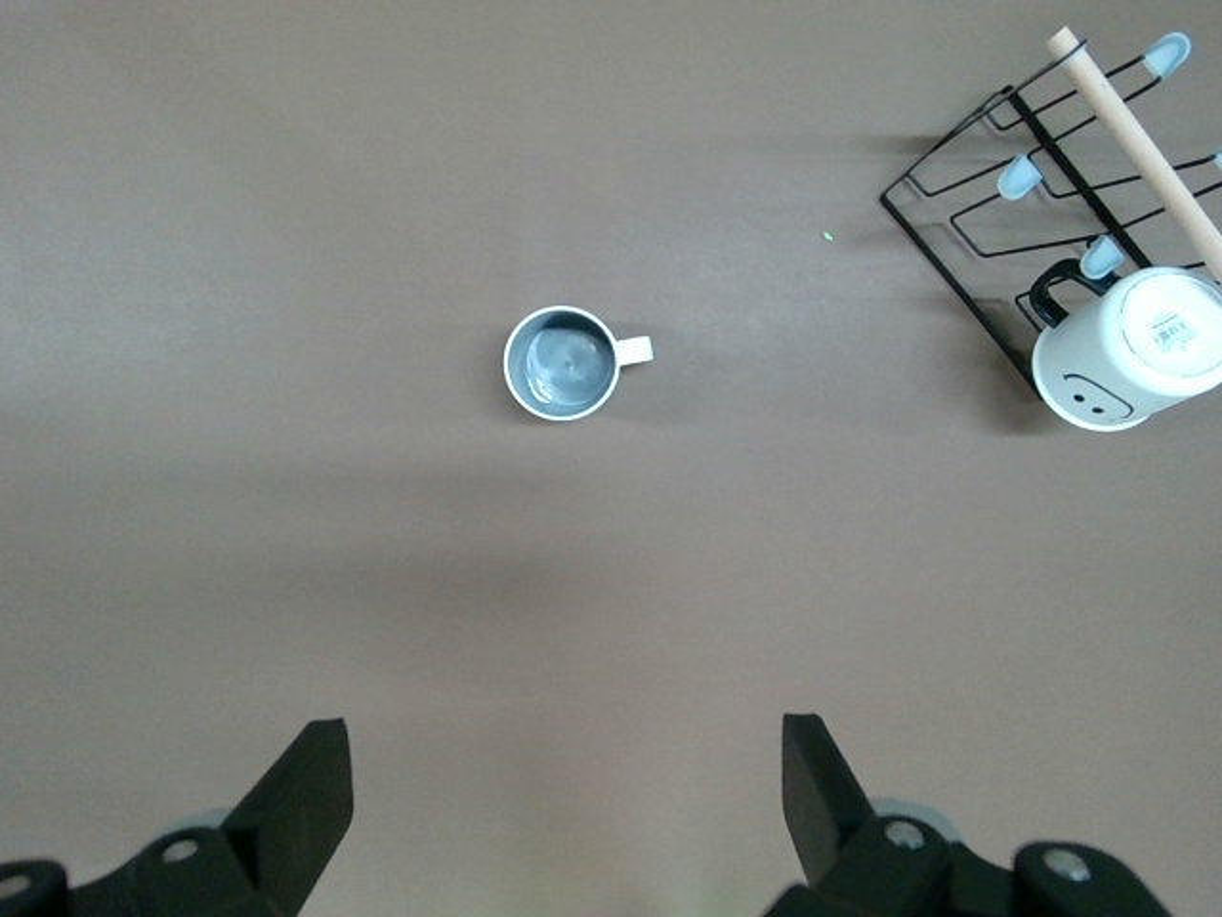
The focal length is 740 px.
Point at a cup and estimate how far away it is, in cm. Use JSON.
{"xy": [566, 358], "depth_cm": 62.0}
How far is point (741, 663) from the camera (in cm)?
66.3
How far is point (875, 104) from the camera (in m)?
0.596
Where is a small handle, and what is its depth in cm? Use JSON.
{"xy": [1066, 268], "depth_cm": 51.1}
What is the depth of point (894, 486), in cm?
63.9
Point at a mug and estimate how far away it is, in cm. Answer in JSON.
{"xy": [1138, 348], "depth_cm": 47.0}
